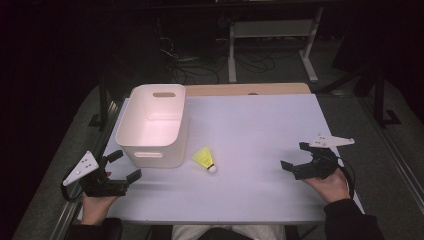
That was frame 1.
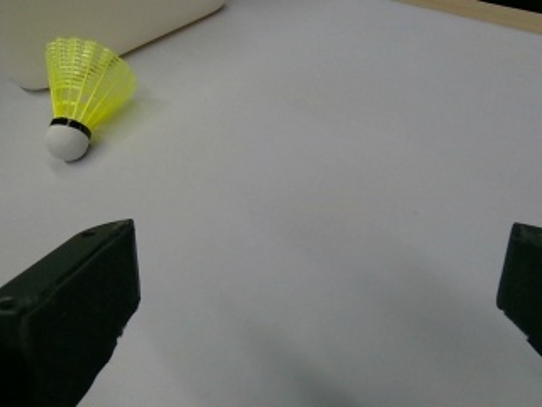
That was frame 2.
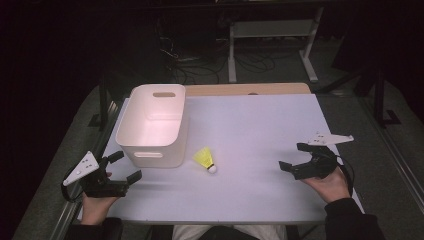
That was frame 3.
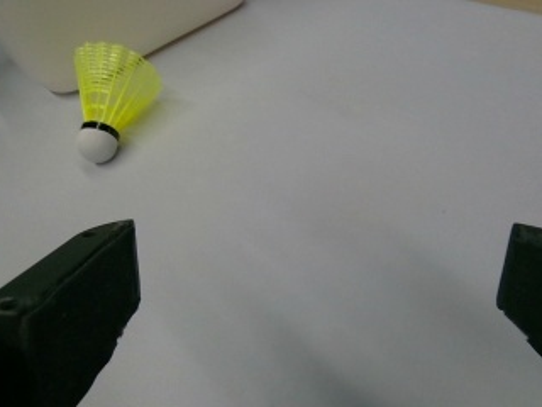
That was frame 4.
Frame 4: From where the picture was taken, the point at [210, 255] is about twenty-one centimetres away.
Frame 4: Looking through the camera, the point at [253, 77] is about thirty-two centimetres away.
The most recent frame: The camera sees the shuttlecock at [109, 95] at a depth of twenty-seven centimetres.
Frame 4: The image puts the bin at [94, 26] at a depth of thirty-two centimetres.
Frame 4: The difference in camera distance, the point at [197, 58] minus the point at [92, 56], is nine centimetres.
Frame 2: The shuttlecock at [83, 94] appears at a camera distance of twenty-six centimetres.
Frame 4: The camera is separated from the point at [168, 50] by thirty-eight centimetres.
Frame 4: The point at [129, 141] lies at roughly twenty-nine centimetres from the camera.
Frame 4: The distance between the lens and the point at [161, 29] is thirty-six centimetres.
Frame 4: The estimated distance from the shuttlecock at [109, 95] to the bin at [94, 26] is ten centimetres.
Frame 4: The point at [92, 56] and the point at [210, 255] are eighteen centimetres apart.
